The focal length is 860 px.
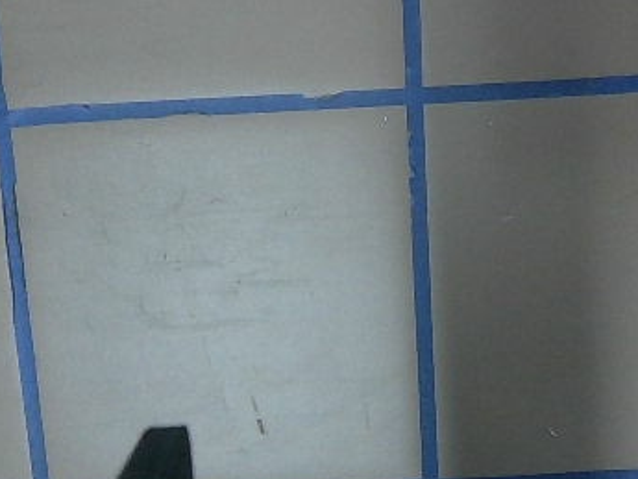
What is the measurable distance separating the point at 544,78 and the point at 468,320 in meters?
0.148

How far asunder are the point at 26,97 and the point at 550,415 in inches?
14.12

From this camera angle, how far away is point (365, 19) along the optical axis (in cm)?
48.6

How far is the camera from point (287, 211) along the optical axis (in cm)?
50.2

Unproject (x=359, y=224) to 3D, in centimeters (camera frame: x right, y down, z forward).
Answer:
(2.4, -0.9, 50.0)

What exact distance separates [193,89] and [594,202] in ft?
0.792

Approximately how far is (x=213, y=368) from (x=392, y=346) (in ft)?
0.353

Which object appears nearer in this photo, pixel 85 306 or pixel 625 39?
pixel 625 39

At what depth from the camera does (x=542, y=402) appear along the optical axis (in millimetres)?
504

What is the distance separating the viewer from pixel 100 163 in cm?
50.7

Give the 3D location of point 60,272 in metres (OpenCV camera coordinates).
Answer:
(-0.152, 0.020, 0.516)

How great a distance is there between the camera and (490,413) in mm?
507

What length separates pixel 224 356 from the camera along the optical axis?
51.5 centimetres

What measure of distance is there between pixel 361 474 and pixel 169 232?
18.5 centimetres

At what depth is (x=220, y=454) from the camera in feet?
1.714

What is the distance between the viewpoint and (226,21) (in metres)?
0.492

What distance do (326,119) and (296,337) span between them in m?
0.130

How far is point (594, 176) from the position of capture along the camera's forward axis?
1.597 feet

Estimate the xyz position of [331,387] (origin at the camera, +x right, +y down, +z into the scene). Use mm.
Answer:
(8, 88, 512)
